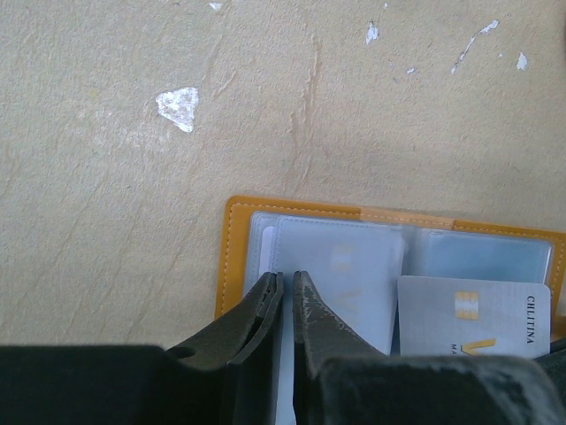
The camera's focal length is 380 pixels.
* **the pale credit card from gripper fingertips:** 70 mm
